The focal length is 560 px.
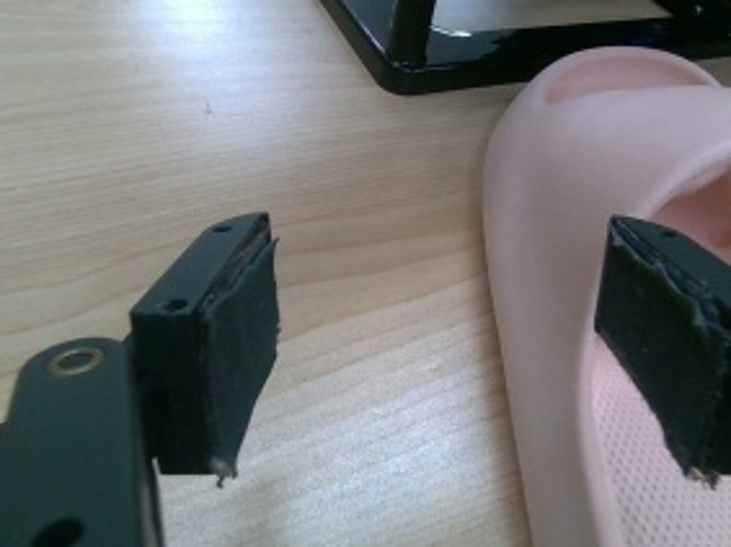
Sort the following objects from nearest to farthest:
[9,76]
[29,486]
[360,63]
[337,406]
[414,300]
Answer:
[29,486] → [337,406] → [414,300] → [9,76] → [360,63]

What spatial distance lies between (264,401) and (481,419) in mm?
60

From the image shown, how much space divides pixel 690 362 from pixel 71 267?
0.539 ft

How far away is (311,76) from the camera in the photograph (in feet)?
0.817

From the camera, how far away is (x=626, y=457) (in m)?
0.152

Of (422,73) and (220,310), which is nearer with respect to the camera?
(220,310)

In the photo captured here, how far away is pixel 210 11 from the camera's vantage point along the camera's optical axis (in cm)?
27.1

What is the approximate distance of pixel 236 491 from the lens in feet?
0.448

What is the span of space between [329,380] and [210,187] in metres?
0.085

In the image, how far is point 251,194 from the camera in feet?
0.652

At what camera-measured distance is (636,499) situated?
145 mm

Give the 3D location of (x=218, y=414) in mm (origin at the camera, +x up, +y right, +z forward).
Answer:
(-20, -20, 80)

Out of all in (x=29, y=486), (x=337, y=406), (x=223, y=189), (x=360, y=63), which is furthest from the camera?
(x=360, y=63)

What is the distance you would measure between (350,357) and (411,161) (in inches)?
3.67

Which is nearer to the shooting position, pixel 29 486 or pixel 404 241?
pixel 29 486

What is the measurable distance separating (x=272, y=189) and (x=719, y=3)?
0.323 metres

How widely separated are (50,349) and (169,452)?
0.021m

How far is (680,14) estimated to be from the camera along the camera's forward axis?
34.2 cm

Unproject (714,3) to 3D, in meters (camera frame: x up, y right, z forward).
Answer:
(0.171, 0.221, 0.336)

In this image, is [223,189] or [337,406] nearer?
[337,406]

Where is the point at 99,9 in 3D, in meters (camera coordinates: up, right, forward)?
(0.121, -0.121, 0.259)

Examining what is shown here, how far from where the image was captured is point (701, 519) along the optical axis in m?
0.143

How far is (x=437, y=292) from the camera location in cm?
18.2
